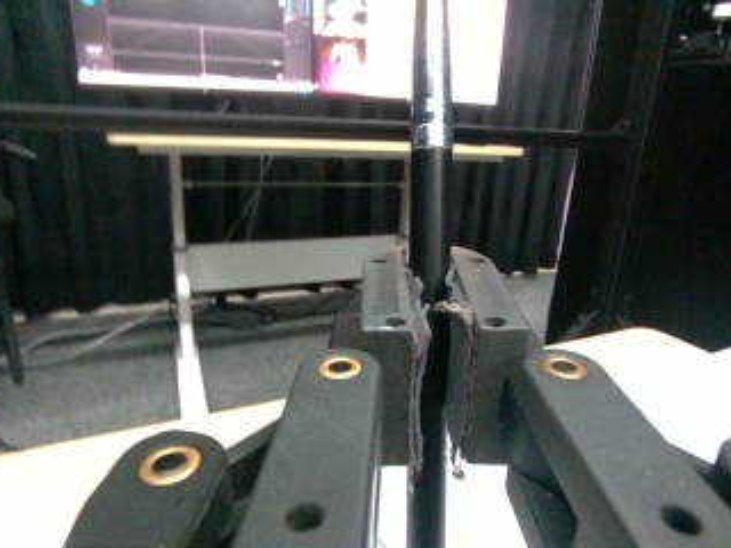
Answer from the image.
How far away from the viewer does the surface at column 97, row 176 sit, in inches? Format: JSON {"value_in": 74.5}
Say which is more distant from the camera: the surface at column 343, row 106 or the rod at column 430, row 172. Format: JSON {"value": "surface at column 343, row 106"}
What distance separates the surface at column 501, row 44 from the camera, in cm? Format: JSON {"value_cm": 223.2}
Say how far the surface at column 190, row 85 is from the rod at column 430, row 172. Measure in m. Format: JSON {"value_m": 1.919}
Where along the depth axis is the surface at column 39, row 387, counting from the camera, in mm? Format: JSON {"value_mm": 1519}
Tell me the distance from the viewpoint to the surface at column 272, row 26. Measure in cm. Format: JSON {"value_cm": 180.8}
